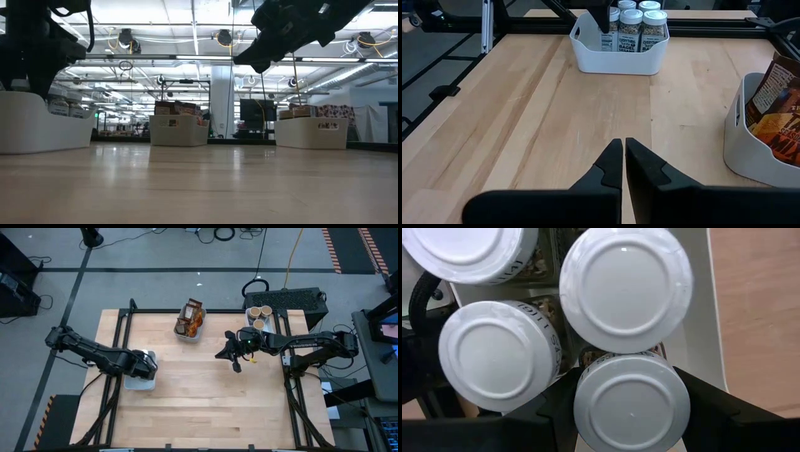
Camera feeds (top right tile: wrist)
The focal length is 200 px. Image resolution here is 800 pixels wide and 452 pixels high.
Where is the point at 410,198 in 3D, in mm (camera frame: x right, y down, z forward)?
(-262, 117, 272)

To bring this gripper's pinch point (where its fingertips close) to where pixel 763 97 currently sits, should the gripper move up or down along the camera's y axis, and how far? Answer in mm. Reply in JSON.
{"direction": "up", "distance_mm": 41}

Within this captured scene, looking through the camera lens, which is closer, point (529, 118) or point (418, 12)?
point (529, 118)

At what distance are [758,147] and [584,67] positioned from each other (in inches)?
13.02

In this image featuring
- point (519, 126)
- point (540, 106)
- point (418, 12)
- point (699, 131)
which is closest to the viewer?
point (699, 131)

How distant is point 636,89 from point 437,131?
1.226ft

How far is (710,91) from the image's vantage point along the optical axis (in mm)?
390

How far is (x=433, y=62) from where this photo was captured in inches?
81.29

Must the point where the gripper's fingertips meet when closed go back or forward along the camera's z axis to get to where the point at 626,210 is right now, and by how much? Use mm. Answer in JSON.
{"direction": "forward", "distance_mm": 141}

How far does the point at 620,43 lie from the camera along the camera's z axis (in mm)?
421

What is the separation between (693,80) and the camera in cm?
41.6

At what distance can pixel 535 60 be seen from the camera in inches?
19.40

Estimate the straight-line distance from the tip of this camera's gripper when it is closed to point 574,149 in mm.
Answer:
216

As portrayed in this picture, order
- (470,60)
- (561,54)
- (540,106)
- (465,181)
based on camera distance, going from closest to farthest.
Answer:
1. (465,181)
2. (540,106)
3. (561,54)
4. (470,60)

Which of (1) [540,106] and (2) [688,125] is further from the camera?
(1) [540,106]

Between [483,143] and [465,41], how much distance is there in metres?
2.628

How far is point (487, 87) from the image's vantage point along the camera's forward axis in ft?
1.418

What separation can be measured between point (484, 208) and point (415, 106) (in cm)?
217.6

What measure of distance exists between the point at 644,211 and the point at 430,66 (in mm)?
2673

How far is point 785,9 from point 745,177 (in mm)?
2378

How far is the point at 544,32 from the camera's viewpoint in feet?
1.921

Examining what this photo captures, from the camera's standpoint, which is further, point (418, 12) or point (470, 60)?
point (470, 60)

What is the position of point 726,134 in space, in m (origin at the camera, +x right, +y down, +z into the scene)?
(0.191, 0.032, 0.305)

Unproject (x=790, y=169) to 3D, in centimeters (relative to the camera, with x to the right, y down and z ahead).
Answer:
(21.2, 6.4, 22.4)

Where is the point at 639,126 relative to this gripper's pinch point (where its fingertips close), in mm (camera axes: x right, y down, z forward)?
(53, 4, 231)

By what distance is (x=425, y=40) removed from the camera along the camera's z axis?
245.4 centimetres

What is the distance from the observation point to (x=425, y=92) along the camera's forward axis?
1743 mm
